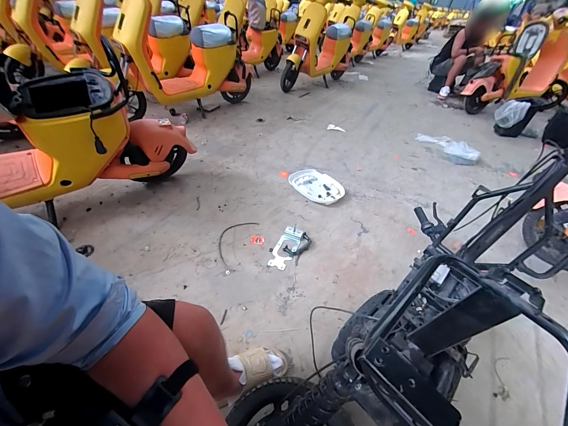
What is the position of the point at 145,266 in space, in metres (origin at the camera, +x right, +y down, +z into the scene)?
(-0.600, 0.234, 1.118)

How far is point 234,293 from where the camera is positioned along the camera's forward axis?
1.051 m

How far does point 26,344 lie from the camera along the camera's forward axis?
0.238m

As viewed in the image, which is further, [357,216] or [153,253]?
[357,216]

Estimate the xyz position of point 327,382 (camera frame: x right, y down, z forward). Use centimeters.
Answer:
(6.6, 25.5, 38.8)

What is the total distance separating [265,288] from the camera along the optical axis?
3.526 feet

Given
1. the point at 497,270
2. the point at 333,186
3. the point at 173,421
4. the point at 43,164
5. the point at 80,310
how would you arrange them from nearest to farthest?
1. the point at 80,310
2. the point at 173,421
3. the point at 497,270
4. the point at 43,164
5. the point at 333,186

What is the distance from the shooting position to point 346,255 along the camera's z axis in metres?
1.266

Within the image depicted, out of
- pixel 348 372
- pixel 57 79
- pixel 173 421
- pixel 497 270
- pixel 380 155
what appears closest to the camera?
pixel 173 421

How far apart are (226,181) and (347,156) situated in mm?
1009

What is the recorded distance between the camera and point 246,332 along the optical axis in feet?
3.088

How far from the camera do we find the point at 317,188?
1.634m

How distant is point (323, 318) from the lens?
3.298ft

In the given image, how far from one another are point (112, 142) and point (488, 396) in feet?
5.294

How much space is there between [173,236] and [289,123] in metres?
1.667

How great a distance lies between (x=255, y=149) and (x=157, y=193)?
801 mm

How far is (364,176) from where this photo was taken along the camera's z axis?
180.8cm

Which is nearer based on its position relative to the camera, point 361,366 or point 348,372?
point 361,366

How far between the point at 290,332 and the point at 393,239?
743mm

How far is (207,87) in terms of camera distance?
225.7cm

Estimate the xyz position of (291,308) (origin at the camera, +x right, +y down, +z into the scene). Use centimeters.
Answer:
(3.2, 38.0, 102.4)

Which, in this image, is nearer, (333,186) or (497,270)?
(497,270)

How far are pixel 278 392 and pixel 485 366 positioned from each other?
751mm
